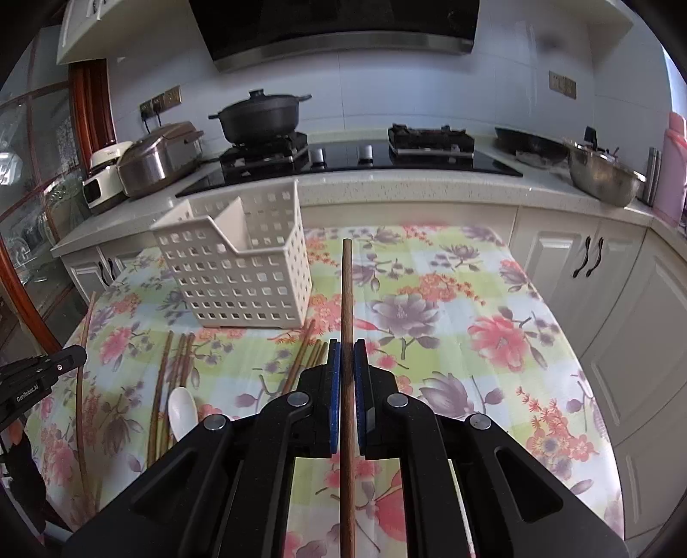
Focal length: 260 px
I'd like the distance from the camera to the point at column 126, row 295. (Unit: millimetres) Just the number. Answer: 385
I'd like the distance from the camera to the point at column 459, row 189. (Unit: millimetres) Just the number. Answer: 410
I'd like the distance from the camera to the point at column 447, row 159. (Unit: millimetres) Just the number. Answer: 536
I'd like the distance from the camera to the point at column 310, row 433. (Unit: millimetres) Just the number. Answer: 64
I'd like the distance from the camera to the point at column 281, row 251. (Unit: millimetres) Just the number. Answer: 225
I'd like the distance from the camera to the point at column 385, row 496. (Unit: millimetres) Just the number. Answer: 148
